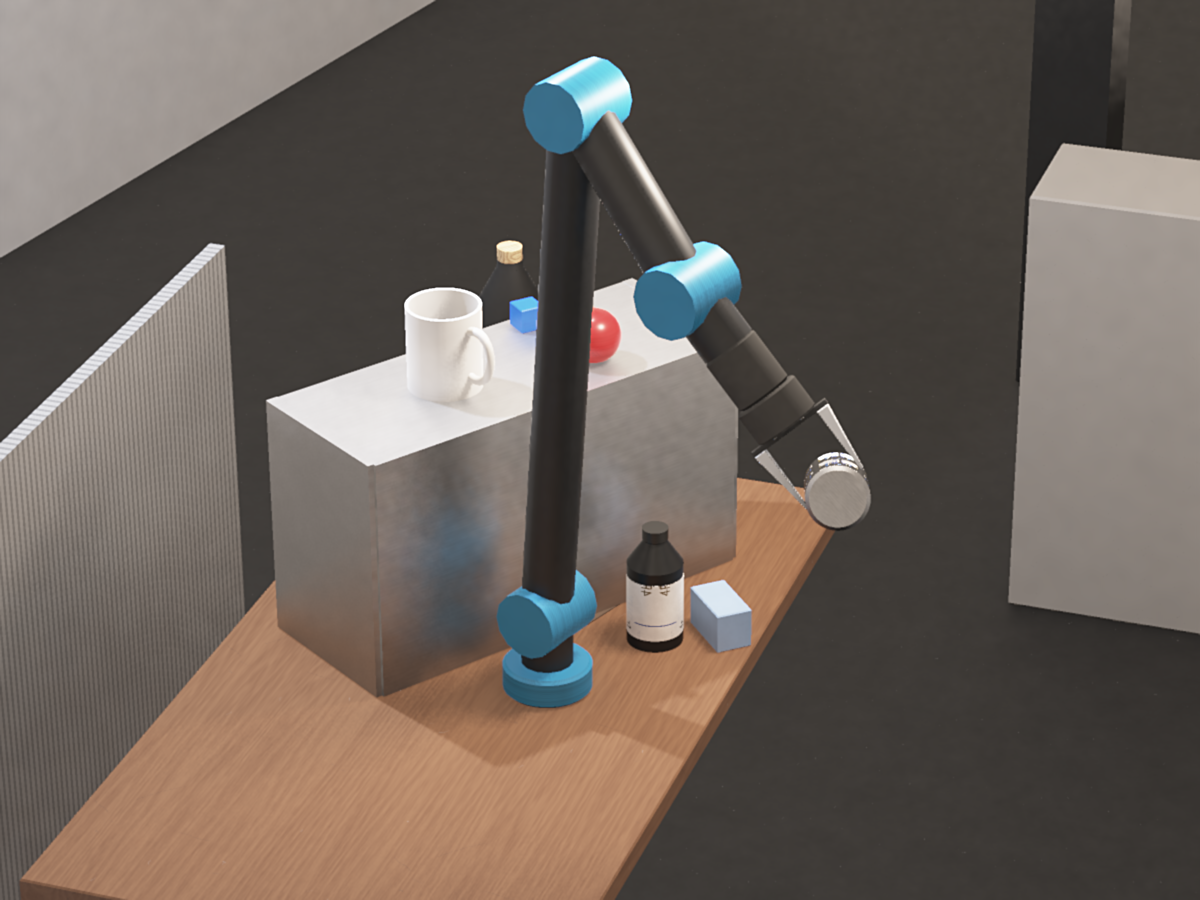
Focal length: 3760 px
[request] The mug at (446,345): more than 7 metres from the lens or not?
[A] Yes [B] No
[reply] B
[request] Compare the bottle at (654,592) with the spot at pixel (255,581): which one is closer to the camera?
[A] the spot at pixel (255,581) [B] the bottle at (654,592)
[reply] B
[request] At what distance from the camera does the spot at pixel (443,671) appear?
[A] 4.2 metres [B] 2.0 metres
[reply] A
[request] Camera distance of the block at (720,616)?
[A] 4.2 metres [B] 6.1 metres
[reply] A
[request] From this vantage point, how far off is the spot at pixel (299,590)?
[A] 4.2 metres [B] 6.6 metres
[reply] A
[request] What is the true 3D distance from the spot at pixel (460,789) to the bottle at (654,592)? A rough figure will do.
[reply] 0.4 metres.
